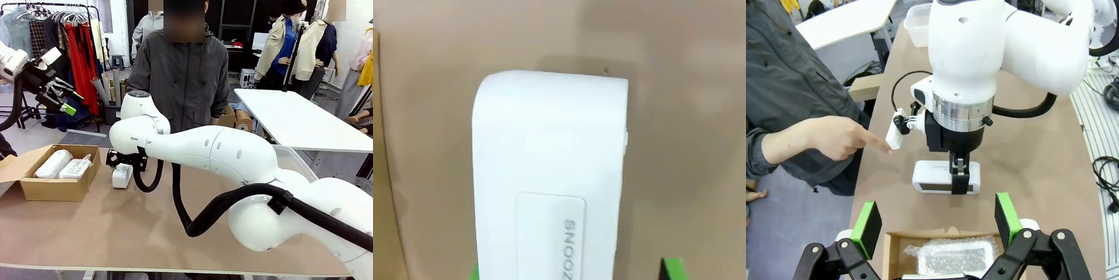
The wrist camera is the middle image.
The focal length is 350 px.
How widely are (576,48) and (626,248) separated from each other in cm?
10.6

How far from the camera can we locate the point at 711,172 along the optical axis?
160mm

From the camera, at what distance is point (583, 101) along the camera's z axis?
0.102m

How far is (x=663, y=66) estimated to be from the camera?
6.23 inches

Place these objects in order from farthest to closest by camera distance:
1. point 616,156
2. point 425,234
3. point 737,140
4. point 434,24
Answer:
point 425,234 > point 434,24 > point 737,140 > point 616,156

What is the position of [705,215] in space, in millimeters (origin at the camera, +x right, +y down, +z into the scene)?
(74, 38, 164)

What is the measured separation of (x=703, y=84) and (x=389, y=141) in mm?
181

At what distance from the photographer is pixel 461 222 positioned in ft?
0.654

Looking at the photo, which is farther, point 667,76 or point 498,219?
point 667,76

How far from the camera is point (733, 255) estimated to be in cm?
16.4

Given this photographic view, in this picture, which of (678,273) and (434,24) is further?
(434,24)

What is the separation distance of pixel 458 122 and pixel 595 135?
0.362 feet

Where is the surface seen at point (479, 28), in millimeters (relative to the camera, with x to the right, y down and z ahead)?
(-42, -59, 177)

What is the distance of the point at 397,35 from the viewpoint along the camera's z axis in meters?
0.190

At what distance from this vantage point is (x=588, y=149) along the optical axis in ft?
0.332

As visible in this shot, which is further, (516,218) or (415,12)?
(415,12)

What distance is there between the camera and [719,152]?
158mm

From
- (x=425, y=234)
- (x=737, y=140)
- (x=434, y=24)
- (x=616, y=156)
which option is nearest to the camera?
(x=616, y=156)

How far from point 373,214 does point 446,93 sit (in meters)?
0.085

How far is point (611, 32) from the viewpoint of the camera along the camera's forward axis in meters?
0.161

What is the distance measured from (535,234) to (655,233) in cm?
8.8

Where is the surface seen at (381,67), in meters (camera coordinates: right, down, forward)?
(-0.110, -0.047, 0.196)

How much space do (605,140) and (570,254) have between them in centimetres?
3.8
